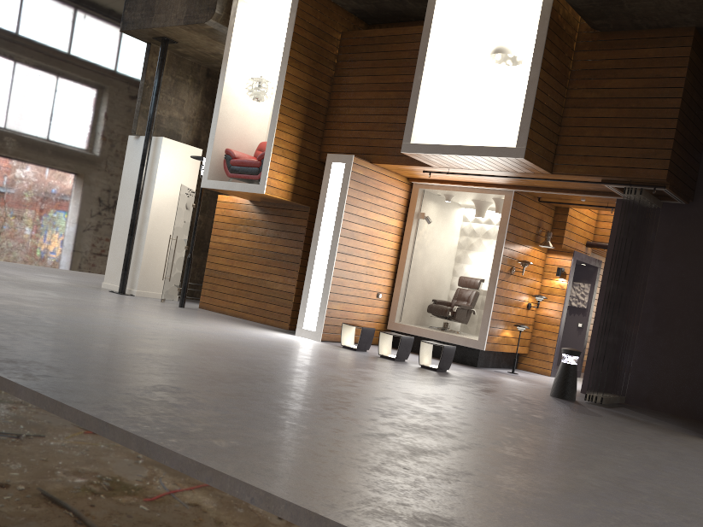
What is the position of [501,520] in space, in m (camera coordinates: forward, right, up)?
(3.81, 0.77, -1.32)

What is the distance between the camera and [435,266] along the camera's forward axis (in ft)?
47.2

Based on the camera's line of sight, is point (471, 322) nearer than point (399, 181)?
No

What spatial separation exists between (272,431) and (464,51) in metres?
8.59

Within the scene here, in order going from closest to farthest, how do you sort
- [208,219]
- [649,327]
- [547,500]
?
1. [547,500]
2. [649,327]
3. [208,219]

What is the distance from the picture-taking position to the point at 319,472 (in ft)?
13.6

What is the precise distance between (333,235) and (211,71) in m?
6.46

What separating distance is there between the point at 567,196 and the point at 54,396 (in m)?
9.46

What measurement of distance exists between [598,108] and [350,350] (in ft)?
16.5

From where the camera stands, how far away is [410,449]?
5159mm

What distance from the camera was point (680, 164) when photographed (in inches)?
398

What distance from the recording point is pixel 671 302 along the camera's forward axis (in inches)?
426

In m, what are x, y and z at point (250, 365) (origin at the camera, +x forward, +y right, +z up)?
(8.04, -1.07, -1.08)

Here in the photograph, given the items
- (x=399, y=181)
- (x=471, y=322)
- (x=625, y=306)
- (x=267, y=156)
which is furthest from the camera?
(x=471, y=322)

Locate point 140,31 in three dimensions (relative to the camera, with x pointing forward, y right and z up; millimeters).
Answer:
(14938, -4056, 4461)

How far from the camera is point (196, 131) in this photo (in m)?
16.8

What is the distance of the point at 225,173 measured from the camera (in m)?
13.5

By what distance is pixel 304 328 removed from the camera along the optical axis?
12.6 metres

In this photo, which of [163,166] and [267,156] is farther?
[163,166]

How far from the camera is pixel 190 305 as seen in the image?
50.3ft

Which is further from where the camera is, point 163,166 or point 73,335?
point 163,166

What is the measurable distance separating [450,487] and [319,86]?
32.9 ft

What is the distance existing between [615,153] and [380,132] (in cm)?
403
